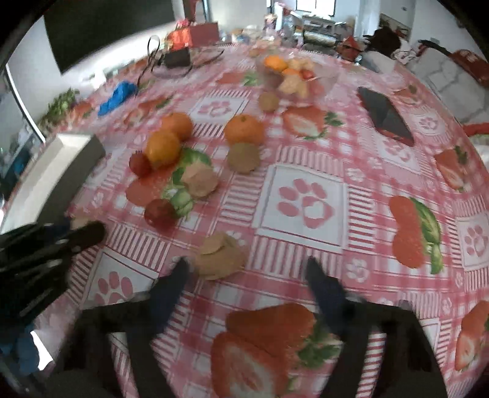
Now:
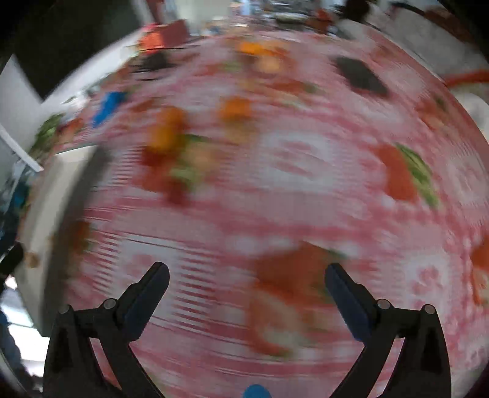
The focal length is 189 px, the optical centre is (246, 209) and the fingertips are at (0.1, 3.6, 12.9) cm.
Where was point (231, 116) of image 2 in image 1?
[239, 136]
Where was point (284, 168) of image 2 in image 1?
[286, 208]
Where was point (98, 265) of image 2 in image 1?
[74, 271]
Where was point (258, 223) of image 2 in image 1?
[244, 269]
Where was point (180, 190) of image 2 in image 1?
[167, 212]
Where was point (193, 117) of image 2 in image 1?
[199, 129]
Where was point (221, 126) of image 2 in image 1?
[226, 145]
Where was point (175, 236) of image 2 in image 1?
[151, 263]
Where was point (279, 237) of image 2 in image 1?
[265, 290]
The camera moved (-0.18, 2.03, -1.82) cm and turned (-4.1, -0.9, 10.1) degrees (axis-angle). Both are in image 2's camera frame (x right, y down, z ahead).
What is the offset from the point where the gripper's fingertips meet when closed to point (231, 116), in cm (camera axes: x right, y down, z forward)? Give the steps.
Match in image 1: (239, 136)
Lens distortion: small
Without the rotation = (239, 136) rotated by (4.1, 0.9, -10.1) degrees = (228, 122)
Disparity in y = 122 - 116 = 6 px, too small to triangulate
Depth ~ 17.6 cm
Right of the camera ~ -1.6 cm
Down from the camera ~ -9.4 cm
From the fingertips = (right, down, depth) - fingertips = (-1.6, -9.4, 17.6) - (0.1, 3.6, 12.9) = (-1.7, -13.0, 4.7) cm
Would closing now pinch that exact spot? no
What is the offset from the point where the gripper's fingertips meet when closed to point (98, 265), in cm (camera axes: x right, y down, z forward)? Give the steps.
Match in image 1: (74, 271)
Lens distortion: too large to triangulate
Depth ~ 14.5 cm
Right of the camera ~ -15.4 cm
Down from the camera ~ 5.9 cm
From the fingertips = (right, down, depth) - fingertips = (-15.4, 5.9, 14.5) - (0.1, 3.6, 12.9) = (-15.5, 2.3, 1.6) cm
Would closing now pinch that exact spot? no
